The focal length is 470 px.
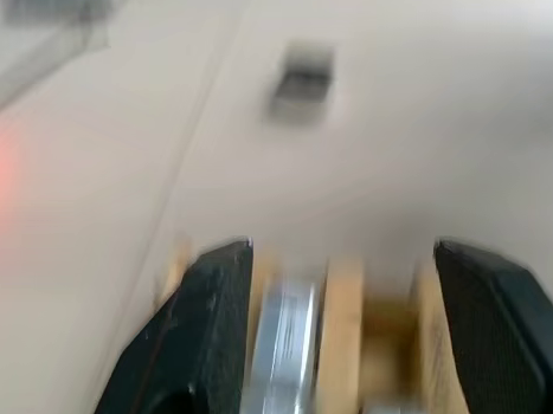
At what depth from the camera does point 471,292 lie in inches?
3.15

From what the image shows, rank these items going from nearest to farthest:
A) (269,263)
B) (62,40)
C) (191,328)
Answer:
(191,328) → (269,263) → (62,40)

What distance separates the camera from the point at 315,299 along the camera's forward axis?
210 mm

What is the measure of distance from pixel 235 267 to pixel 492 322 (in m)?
0.043

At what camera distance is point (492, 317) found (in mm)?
71

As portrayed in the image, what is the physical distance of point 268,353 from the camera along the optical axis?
0.192 metres

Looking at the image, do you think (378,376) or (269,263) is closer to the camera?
(378,376)

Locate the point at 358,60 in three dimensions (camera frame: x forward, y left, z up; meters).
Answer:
(0.393, -0.069, 0.122)

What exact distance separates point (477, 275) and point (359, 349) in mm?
133

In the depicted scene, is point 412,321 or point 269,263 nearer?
point 412,321

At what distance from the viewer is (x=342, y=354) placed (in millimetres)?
199

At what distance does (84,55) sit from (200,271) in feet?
1.392

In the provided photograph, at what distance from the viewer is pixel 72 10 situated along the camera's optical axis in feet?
1.620

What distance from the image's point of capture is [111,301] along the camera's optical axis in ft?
0.880

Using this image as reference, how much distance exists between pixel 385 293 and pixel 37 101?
13.23 inches

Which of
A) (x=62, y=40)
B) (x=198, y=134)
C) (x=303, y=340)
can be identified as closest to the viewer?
(x=303, y=340)

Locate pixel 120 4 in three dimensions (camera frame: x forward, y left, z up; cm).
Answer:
(49.6, 16.0, 20.9)

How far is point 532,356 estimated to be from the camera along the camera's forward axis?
0.061m

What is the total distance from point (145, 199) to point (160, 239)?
0.039m

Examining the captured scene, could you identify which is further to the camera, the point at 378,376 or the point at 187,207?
the point at 187,207

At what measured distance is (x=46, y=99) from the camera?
401mm

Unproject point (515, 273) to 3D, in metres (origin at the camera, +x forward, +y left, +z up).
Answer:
(0.074, -0.039, -0.011)

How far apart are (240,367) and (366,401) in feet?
0.396
